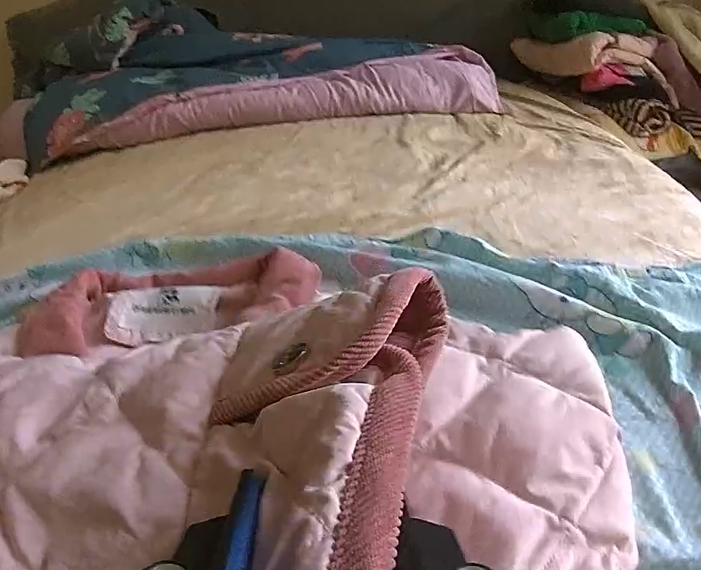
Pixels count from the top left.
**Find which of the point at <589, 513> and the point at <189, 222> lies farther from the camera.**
point at <189, 222>

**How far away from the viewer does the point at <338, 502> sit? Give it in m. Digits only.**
0.087

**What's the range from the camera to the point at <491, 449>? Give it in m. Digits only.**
0.180

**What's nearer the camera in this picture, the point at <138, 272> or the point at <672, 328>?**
point at <672, 328>

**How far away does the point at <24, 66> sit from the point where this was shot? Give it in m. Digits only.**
1.554

